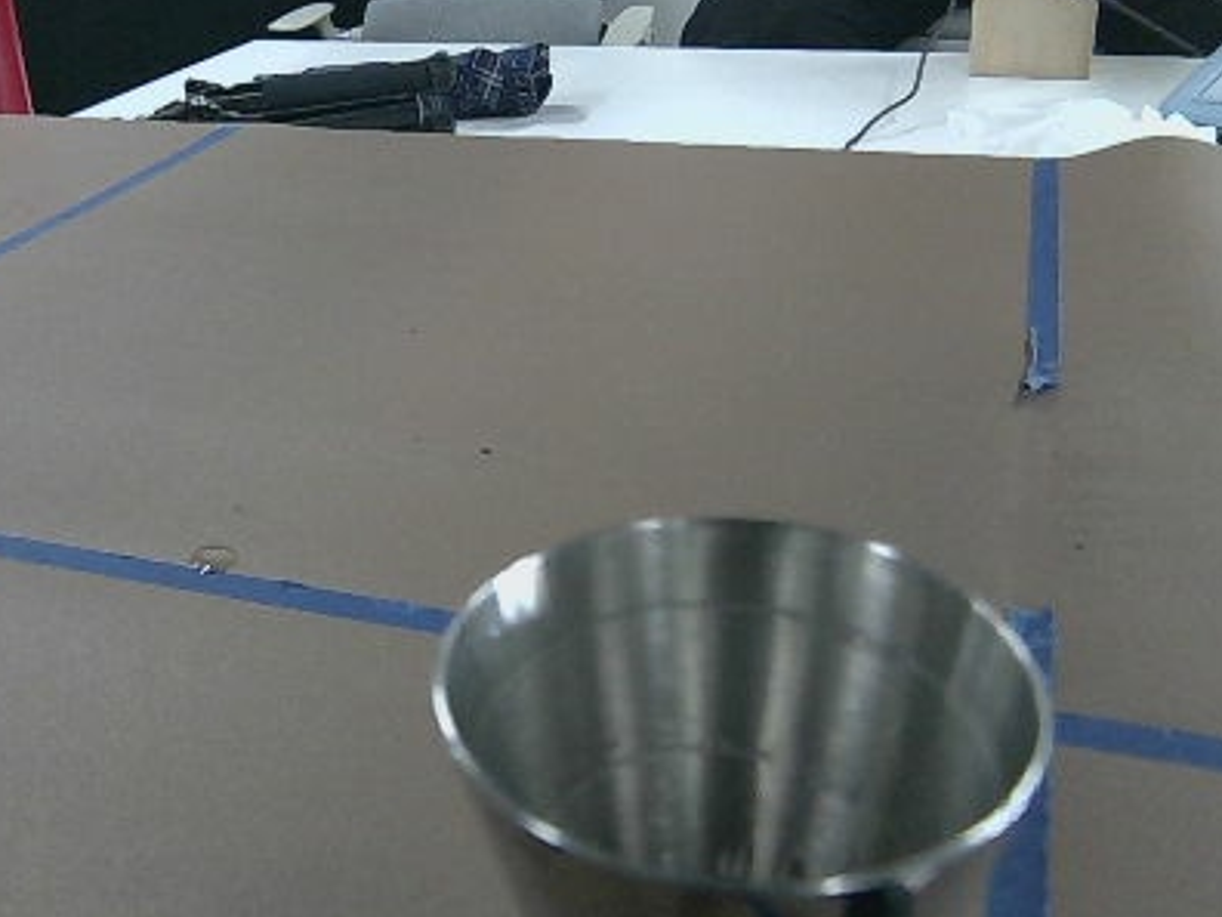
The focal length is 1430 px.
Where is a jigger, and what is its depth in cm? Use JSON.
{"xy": [742, 739], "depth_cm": 13.9}
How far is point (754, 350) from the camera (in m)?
0.460
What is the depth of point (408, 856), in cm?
26.3
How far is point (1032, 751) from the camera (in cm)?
10.9
